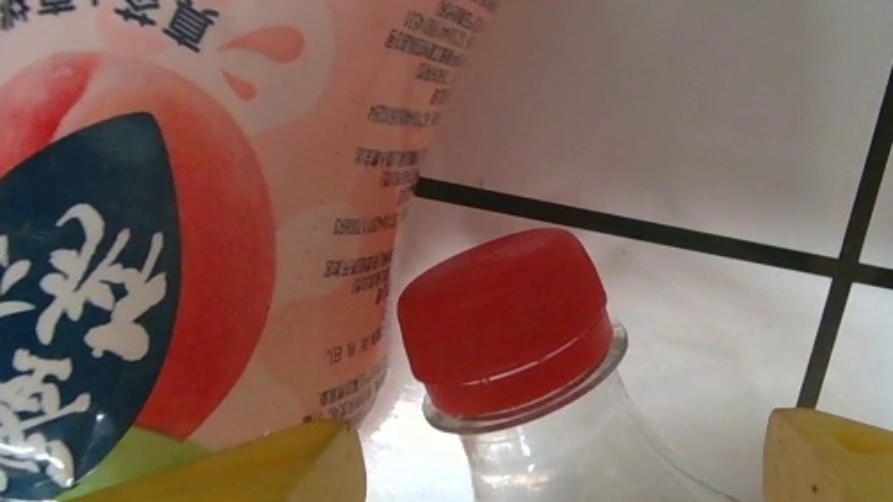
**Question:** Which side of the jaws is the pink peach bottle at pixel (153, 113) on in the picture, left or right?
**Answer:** left

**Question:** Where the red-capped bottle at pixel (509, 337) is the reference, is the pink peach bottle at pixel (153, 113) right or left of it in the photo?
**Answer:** left

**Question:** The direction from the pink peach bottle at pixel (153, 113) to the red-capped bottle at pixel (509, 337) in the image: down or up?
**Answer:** down

